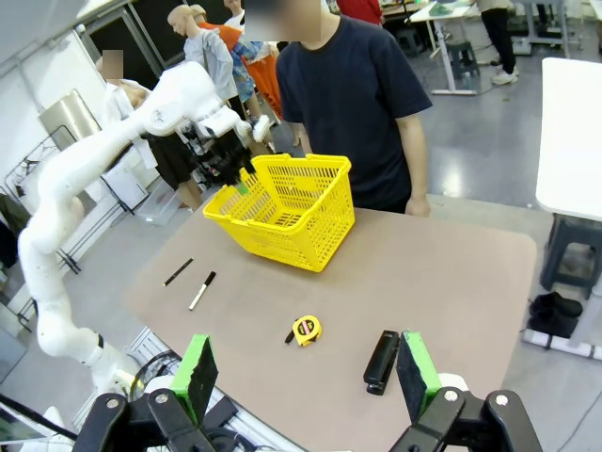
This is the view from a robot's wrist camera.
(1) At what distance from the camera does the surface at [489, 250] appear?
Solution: About 67.2 cm
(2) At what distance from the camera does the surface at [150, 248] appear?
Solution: About 312.9 cm
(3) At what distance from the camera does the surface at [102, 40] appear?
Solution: About 319.5 cm
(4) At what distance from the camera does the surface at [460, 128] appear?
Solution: About 265.4 cm
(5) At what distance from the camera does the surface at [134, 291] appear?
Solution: About 110.9 cm
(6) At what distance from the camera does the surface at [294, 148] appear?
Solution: About 336.9 cm
